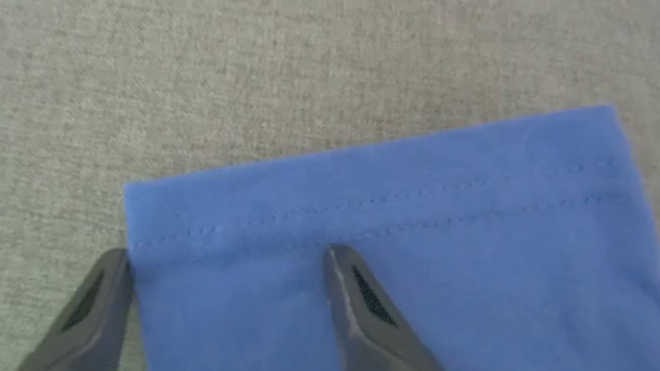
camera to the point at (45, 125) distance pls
Approximately 11.9 centimeters.

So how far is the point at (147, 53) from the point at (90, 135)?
Approximately 2.8 centimeters.

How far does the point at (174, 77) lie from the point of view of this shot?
Approximately 13.0 centimeters.

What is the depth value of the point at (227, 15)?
Approximately 13.7 centimeters.

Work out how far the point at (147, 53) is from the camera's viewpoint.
Approximately 13.1 centimeters.

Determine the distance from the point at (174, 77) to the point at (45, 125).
Approximately 3.6 centimeters.

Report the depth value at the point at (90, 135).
Approximately 12.0 centimeters.

